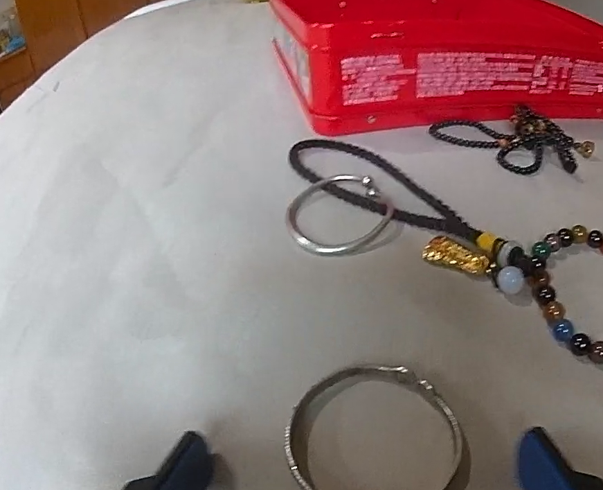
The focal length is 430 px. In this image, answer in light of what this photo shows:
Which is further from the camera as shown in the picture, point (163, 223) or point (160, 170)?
point (160, 170)

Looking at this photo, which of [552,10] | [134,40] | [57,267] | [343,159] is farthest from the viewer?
[134,40]

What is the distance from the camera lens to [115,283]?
172 millimetres

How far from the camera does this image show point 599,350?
11.4 cm

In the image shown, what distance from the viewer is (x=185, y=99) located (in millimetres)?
323

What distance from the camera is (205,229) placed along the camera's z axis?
0.623 ft

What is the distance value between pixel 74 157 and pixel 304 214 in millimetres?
201

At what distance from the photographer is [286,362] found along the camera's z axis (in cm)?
13.2

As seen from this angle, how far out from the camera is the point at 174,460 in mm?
91

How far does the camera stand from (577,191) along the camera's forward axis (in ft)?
0.615

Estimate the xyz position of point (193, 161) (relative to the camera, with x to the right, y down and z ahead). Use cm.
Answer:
(-6.3, -5.0, 24.0)

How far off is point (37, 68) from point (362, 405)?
2.611 meters

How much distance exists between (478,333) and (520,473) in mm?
52

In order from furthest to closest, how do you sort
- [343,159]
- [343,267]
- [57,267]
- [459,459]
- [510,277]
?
1. [343,159]
2. [57,267]
3. [343,267]
4. [510,277]
5. [459,459]

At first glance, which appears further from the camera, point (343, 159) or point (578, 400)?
point (343, 159)

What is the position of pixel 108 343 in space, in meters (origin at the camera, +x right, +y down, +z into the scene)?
(-0.075, 0.034, 0.148)

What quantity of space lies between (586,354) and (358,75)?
7.10 inches

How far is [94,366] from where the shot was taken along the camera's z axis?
140 millimetres

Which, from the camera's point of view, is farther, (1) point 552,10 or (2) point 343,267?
(1) point 552,10

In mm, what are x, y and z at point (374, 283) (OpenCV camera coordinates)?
(27, 14, 153)

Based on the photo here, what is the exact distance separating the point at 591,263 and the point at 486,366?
77 millimetres

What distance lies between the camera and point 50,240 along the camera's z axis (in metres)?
0.206

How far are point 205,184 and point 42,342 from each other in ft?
0.367
